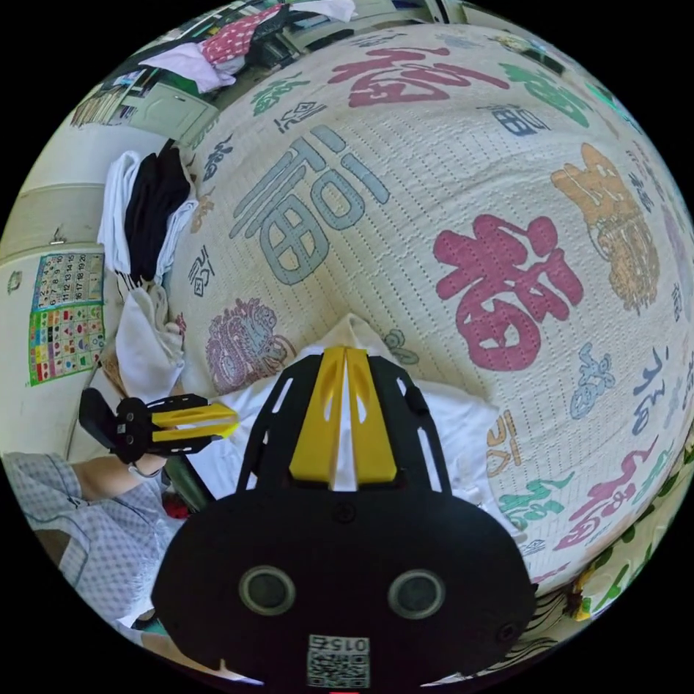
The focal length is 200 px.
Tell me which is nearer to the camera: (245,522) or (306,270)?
(245,522)

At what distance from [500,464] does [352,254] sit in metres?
0.195

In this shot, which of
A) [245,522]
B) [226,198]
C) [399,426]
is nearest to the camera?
[245,522]

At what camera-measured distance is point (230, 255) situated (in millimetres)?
179

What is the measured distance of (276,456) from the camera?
0.199 feet

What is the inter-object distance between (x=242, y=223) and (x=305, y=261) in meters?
0.093

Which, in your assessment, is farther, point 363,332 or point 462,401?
point 363,332

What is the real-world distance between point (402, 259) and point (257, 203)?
0.149 meters

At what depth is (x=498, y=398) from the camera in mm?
115

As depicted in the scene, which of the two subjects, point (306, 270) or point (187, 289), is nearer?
point (306, 270)

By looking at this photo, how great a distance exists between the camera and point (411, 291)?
0.421 ft

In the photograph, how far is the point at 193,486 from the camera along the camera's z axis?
39.9 centimetres

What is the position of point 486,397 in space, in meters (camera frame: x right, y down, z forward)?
(0.096, 0.034, 0.119)

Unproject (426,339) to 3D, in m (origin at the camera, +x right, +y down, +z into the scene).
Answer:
(0.053, -0.005, 0.131)

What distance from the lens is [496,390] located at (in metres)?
0.115

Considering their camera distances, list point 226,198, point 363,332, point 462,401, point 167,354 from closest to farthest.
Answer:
1. point 462,401
2. point 363,332
3. point 226,198
4. point 167,354

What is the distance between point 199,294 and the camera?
0.679 ft

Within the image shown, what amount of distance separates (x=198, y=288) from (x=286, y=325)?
147 mm

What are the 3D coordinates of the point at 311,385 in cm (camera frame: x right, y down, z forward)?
(-1.6, 1.7, 8.9)

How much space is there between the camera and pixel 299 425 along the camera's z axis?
72mm

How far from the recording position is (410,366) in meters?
0.138

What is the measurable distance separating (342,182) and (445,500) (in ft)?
0.631

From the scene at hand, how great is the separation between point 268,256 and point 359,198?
0.295ft
